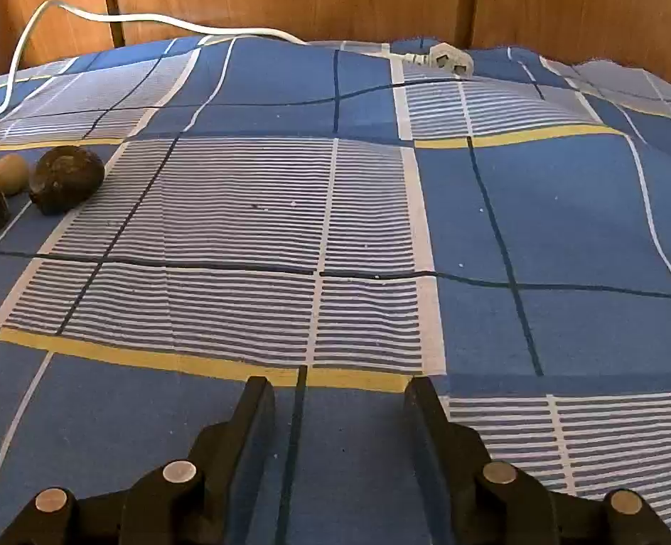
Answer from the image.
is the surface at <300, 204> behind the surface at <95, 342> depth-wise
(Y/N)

Y.

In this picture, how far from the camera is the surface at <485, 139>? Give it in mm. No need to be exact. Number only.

231

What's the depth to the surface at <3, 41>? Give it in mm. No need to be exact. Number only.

388

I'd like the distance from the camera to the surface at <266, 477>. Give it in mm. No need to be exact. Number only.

107

